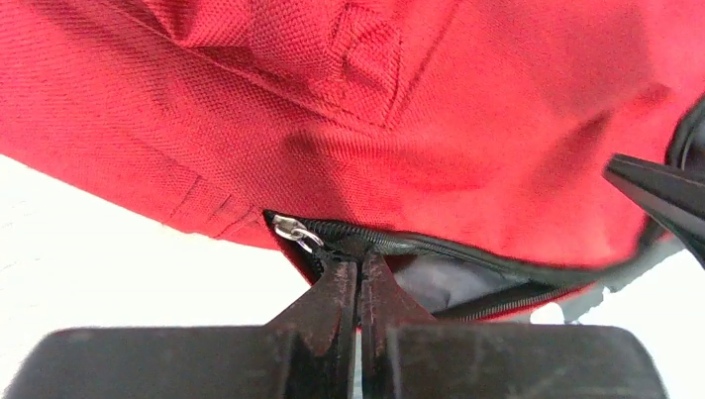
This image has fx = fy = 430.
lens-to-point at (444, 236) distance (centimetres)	17
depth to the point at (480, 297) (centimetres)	18
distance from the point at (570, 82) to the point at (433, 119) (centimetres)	7
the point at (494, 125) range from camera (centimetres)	16
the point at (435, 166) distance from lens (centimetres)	16
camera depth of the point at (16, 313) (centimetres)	22
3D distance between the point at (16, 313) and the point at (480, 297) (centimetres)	23
